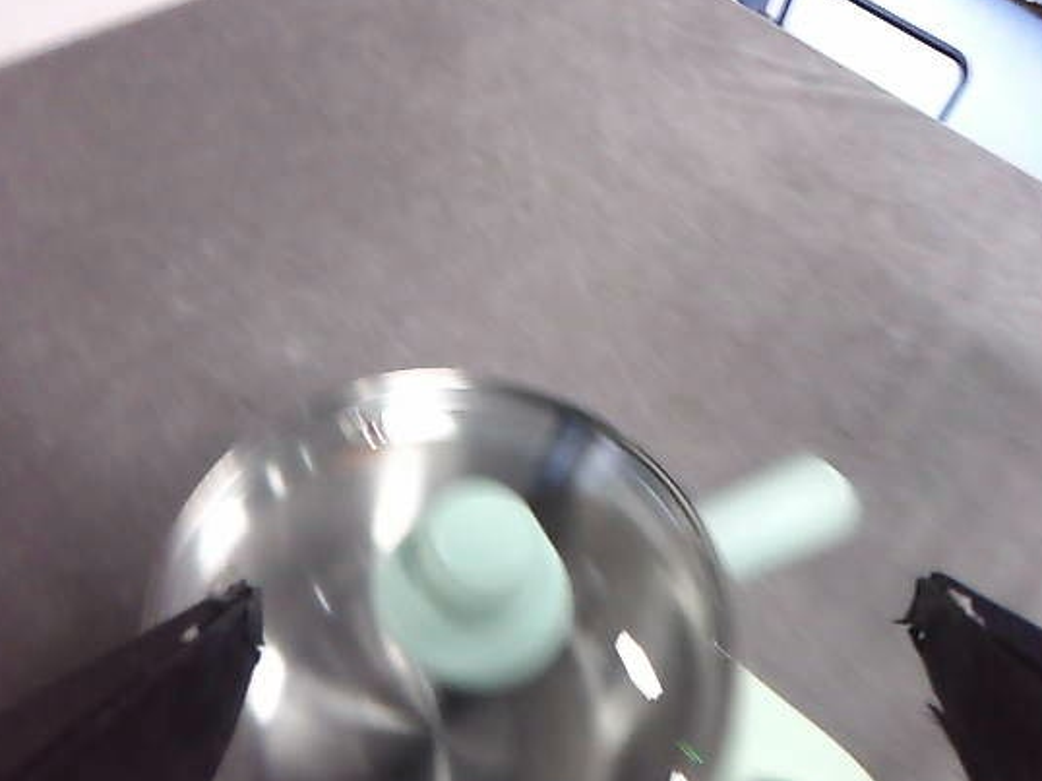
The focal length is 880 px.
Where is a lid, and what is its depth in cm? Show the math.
Pixel: (490, 679)
Opposite edges: (148, 614), (723, 614)
Size in pixels = 723 − 148 = 575 px
Real size ≈ 15.4 cm
Depth = focal length × real size ÷ size in pixels = 880 × 15.4 ÷ 575 = 23.6 cm
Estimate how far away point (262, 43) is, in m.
0.605
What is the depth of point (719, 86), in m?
0.712
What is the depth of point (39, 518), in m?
0.376
